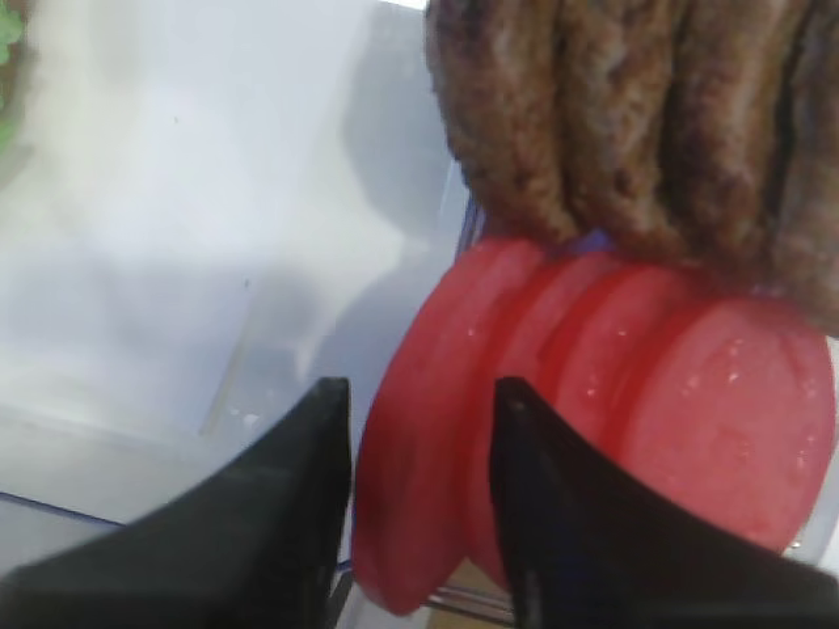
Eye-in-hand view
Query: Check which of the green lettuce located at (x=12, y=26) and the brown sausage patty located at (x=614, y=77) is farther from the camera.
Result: the green lettuce
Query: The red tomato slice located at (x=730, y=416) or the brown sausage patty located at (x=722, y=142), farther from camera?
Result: My answer is the red tomato slice.
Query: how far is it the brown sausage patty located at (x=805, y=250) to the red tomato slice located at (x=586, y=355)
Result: About 2 inches.
